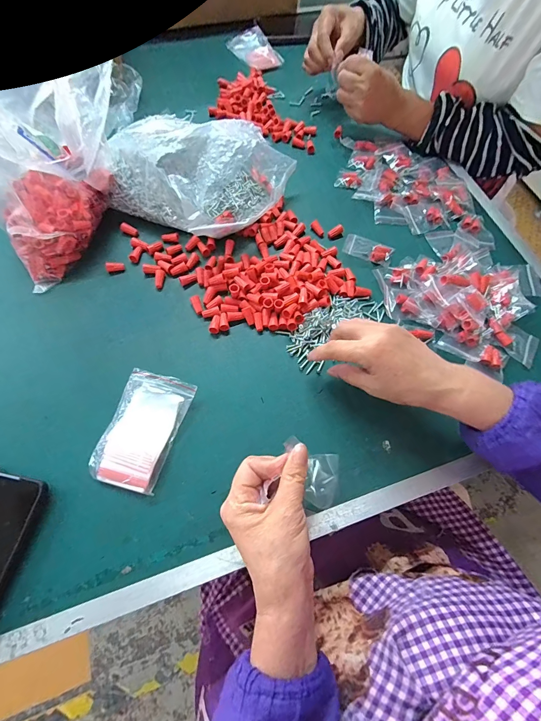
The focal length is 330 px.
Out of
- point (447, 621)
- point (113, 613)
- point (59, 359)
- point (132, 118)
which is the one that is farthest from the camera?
point (132, 118)

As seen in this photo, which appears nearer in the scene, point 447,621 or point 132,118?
point 447,621

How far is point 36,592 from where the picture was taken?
290 millimetres

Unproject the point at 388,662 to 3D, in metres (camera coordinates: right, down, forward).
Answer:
(0.090, 0.230, 0.251)

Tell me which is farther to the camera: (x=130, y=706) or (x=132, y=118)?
(x=130, y=706)

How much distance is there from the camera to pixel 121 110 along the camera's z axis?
0.515 metres

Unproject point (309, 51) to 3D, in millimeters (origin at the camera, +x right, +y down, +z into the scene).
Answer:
(64, -514, 546)

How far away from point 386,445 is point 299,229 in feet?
1.015

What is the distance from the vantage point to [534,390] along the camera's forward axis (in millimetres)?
281

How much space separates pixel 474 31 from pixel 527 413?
0.608 meters

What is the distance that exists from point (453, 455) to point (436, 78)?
66.0cm

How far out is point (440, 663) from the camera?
0.245m

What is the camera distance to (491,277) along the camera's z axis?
0.431 metres

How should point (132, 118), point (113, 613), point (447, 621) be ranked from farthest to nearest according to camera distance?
point (132, 118)
point (113, 613)
point (447, 621)

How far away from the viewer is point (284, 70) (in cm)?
64.7

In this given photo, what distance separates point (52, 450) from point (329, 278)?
1.213 feet

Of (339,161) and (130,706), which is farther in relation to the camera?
(130,706)

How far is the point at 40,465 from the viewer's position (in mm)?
327

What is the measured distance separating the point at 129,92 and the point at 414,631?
0.807m

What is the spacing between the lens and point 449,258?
45.6 cm

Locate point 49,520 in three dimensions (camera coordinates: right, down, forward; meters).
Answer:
(-0.208, 0.150, 0.310)

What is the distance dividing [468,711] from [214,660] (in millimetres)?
290

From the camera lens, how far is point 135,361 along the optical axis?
382 mm
